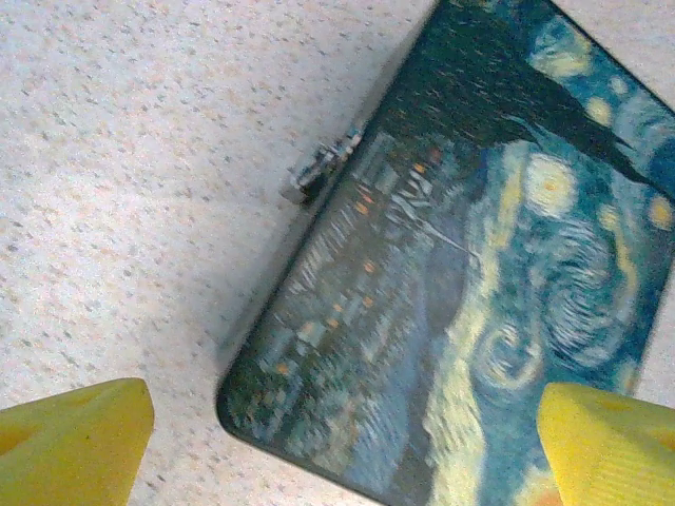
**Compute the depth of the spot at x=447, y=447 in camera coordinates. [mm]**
166 mm

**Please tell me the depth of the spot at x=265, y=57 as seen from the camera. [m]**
0.245 m

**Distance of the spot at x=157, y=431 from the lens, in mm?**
210 mm

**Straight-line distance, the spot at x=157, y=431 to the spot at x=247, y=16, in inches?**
9.4 in

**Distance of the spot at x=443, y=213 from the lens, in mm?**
174 mm

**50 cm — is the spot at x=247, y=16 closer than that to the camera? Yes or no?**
yes

